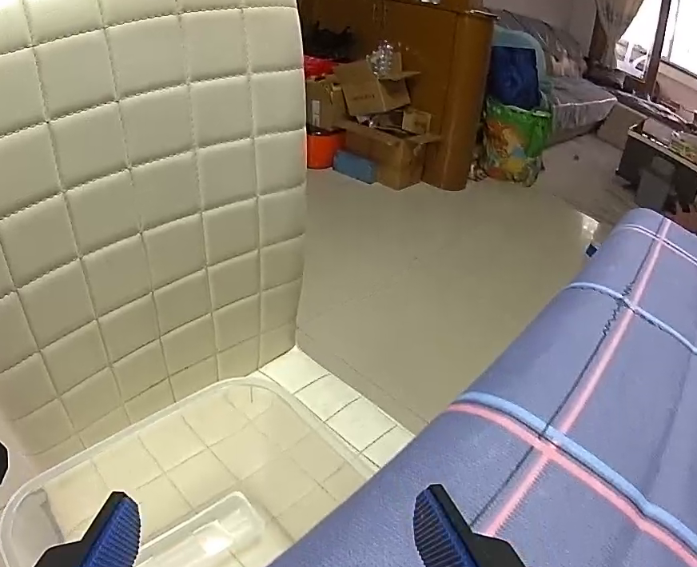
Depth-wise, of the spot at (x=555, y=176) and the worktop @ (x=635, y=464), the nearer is the worktop @ (x=635, y=464).
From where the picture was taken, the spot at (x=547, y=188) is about 2.57 m away.
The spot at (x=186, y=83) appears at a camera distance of 0.39 m.
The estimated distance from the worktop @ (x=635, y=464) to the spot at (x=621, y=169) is 3.32 m.
